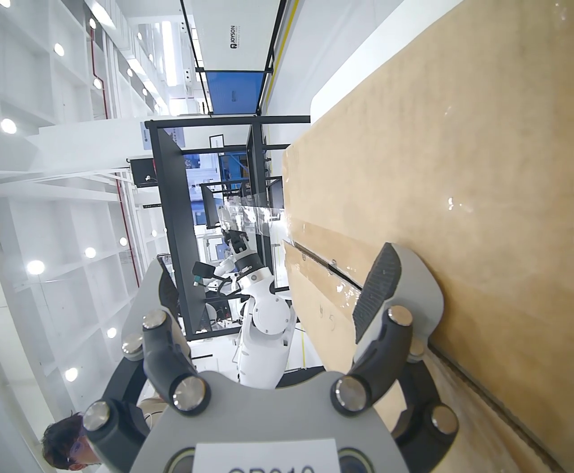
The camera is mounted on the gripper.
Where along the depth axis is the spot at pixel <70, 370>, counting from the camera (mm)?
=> About 3027 mm
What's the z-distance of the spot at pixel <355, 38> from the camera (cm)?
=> About 129.3 cm
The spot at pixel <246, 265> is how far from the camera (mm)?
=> About 464 mm
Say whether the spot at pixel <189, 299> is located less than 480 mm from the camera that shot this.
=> Nope
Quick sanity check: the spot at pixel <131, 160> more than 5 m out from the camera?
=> Nope
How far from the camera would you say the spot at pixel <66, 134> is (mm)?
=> About 2845 mm
